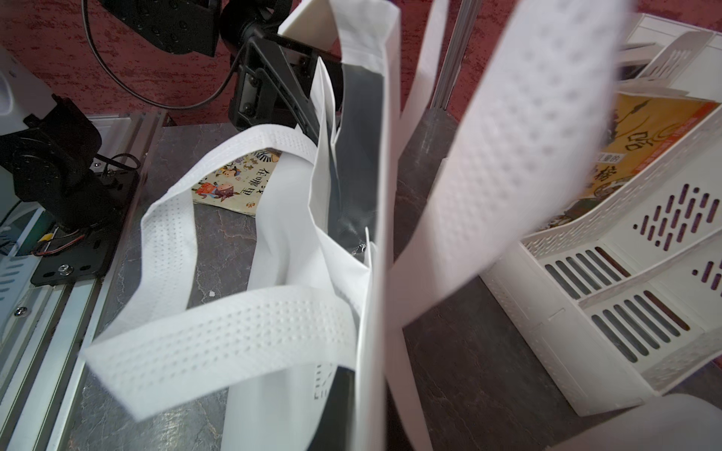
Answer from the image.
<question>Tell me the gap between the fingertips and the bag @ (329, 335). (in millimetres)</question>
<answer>about 26 millimetres</answer>
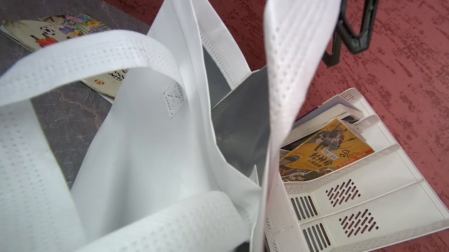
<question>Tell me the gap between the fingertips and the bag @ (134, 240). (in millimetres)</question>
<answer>about 56 millimetres</answer>
